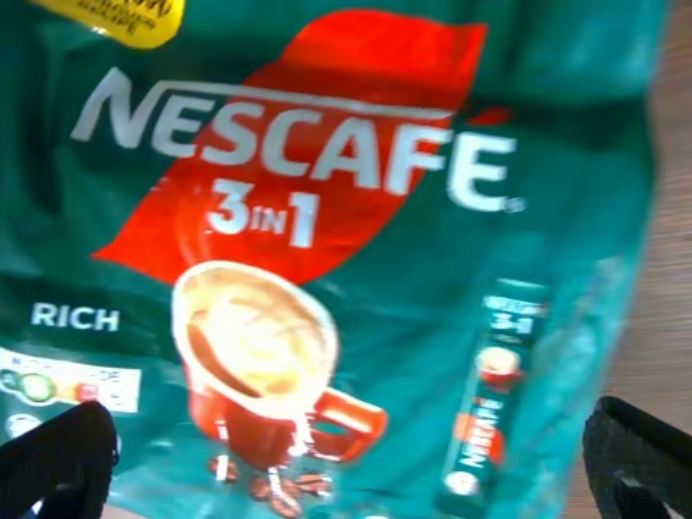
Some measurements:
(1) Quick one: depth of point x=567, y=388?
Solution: Close to 127 millimeters.
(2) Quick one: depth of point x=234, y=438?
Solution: Close to 155 millimeters.
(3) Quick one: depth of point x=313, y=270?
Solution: Close to 131 millimeters.
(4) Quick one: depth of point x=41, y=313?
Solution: Close to 153 millimeters.
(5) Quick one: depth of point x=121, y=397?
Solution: Close to 160 millimeters.
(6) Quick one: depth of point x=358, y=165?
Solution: Close to 128 millimeters.
